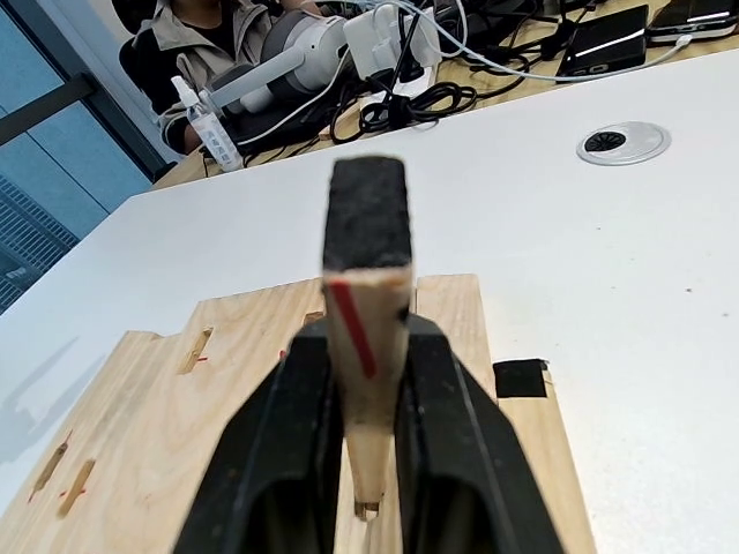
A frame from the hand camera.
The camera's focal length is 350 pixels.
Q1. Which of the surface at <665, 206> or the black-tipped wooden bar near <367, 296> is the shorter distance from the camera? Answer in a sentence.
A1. Between the surface at <665, 206> and the black-tipped wooden bar near <367, 296>, the lens is nearest to the black-tipped wooden bar near <367, 296>.

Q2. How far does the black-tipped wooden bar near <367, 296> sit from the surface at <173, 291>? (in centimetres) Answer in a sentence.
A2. The distance from the surface at <173, 291> to the black-tipped wooden bar near <367, 296> is 37.0 centimeters.

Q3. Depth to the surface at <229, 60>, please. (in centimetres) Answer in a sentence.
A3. Relative to the camera, the surface at <229, 60> sits at a depth of 90.8 centimeters.

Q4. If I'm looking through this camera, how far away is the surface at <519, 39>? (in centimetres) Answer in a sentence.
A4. Seen from the camera, the surface at <519, 39> lies at a depth of 51.7 centimeters.

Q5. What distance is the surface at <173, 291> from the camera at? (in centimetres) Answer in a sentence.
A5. Along the camera's viewing axis, the surface at <173, 291> is 36.5 centimeters out.

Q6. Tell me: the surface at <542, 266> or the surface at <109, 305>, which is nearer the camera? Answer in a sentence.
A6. Depth-wise, of the surface at <542, 266> and the surface at <109, 305>, the nearer is the surface at <542, 266>.

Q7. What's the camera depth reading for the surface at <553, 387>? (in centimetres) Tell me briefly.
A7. The depth at the surface at <553, 387> is 15.1 centimeters.

